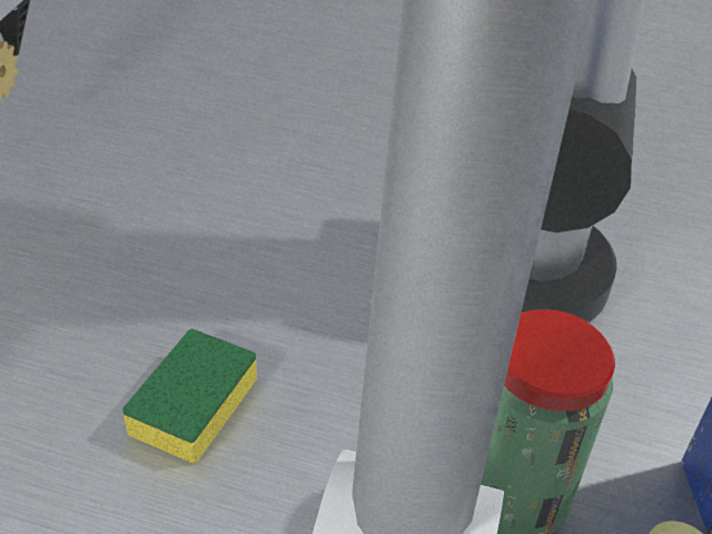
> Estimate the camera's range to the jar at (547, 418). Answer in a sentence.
As far as I can tell, the jar at (547, 418) is 51.3 centimetres from the camera.
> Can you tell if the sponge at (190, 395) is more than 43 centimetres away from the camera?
yes
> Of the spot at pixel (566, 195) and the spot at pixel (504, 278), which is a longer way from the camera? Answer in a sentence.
Of the spot at pixel (566, 195) and the spot at pixel (504, 278), the one with the larger depth is the spot at pixel (566, 195).
